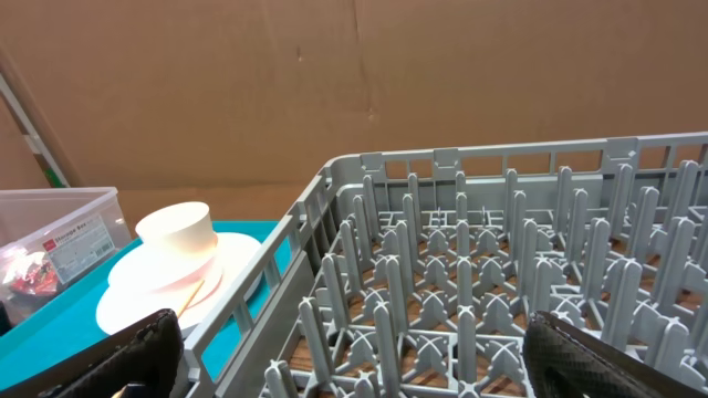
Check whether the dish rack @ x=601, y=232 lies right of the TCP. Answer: yes
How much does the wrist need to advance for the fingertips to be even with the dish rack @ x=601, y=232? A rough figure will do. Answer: 0.17 metres
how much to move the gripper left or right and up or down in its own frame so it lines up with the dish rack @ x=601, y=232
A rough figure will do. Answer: right 0.19 metres, then down 0.07 metres
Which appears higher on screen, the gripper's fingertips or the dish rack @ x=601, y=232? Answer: the dish rack @ x=601, y=232
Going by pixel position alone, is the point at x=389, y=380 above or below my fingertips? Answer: below
